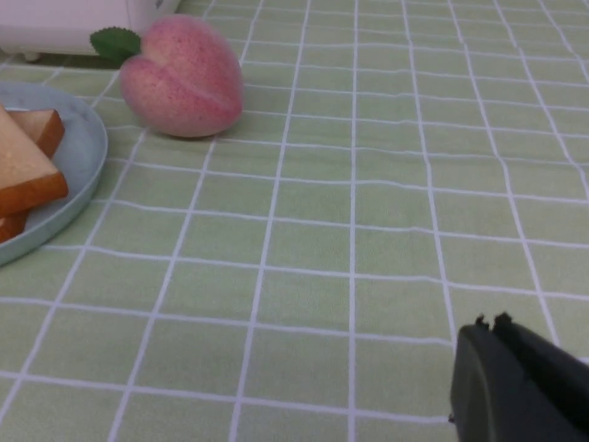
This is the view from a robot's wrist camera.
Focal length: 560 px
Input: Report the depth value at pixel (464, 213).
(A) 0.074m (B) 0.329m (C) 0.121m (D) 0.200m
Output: (B)
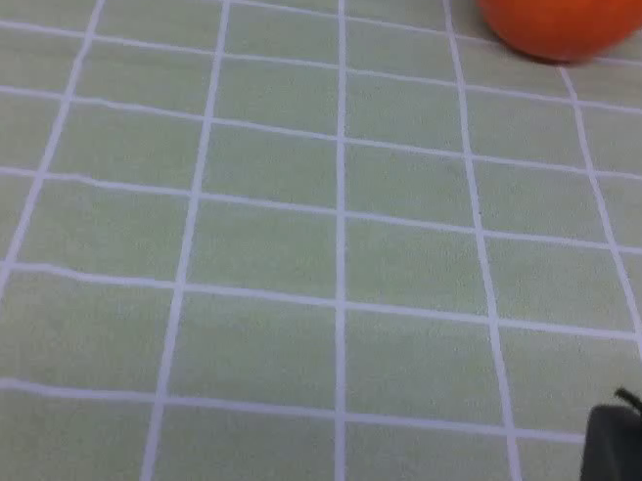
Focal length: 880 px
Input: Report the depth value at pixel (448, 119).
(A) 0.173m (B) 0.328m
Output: (B)
